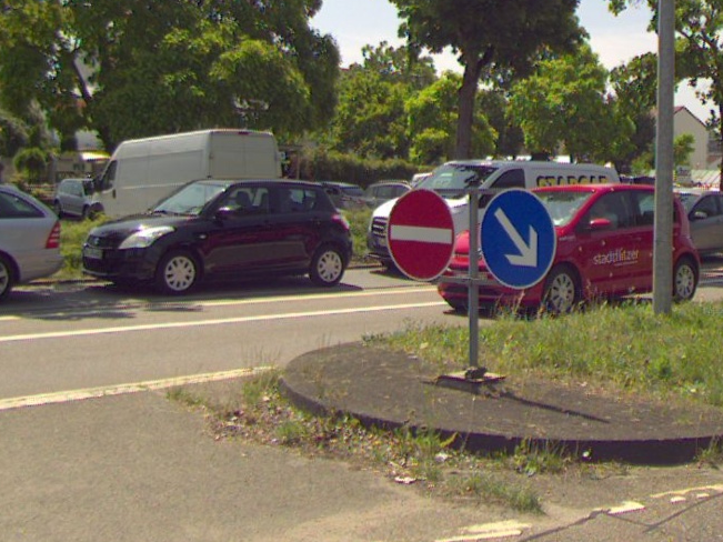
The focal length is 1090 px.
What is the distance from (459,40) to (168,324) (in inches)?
442

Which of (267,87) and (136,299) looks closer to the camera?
(136,299)

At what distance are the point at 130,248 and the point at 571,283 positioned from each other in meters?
5.62

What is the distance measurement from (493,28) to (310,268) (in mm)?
6917

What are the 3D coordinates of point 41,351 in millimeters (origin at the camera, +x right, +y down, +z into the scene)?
(-2610, 622, 9307)

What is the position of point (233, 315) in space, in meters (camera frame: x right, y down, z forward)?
(-1.35, 0.45, 11.96)

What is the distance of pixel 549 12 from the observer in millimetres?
21588

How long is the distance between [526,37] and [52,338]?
50.9 ft

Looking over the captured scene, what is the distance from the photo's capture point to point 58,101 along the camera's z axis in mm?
39596

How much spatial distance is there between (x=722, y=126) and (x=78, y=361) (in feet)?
74.3

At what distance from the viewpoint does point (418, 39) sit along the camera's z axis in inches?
816

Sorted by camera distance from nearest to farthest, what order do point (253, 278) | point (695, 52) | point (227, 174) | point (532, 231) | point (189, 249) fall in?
point (532, 231)
point (189, 249)
point (253, 278)
point (227, 174)
point (695, 52)

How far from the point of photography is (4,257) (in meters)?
13.1

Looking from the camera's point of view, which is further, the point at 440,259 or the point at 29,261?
the point at 29,261

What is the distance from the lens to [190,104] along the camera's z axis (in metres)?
38.2

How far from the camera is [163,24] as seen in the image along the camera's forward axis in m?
39.6

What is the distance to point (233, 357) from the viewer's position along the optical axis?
896 cm

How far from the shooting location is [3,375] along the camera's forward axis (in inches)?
319

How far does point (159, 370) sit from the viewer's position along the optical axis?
8.38 meters

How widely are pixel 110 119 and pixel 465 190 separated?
23104mm

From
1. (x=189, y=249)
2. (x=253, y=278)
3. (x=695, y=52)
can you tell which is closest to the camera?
(x=189, y=249)

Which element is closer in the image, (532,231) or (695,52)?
(532,231)

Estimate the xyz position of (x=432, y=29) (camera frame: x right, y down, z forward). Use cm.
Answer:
(139, -448, 2081)
